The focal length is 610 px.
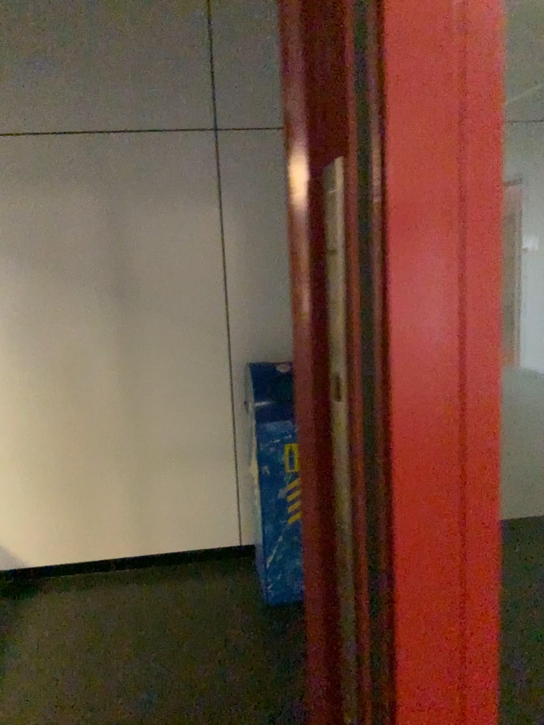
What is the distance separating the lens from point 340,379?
1.04 feet

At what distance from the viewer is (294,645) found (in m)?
2.37

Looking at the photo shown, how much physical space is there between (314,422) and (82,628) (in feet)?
8.66

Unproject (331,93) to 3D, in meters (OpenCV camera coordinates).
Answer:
(0.03, -0.12, 0.29)

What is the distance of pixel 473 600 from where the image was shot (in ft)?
0.97

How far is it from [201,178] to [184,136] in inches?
8.1

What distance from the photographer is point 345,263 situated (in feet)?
0.99

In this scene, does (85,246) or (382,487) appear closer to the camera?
(382,487)

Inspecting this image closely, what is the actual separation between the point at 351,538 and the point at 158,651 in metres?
2.38

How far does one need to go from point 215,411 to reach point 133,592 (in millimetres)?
936

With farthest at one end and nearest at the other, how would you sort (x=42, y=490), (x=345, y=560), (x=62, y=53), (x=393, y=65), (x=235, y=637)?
(x=42, y=490), (x=62, y=53), (x=235, y=637), (x=345, y=560), (x=393, y=65)

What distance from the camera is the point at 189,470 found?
10.1ft

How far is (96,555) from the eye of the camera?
3080 mm

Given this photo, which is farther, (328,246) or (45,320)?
(45,320)

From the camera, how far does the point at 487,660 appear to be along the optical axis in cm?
31

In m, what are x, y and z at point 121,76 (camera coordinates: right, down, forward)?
(-0.68, -1.27, 2.76)

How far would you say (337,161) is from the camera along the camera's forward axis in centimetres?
29

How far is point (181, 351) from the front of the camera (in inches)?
117

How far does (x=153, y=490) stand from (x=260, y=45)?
7.20ft

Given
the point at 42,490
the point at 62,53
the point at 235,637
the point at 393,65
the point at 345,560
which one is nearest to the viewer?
the point at 393,65

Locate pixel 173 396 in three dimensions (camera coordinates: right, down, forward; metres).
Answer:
(-0.49, 0.21, 3.00)

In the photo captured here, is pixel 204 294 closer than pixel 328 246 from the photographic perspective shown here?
No

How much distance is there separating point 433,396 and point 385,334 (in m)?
0.04
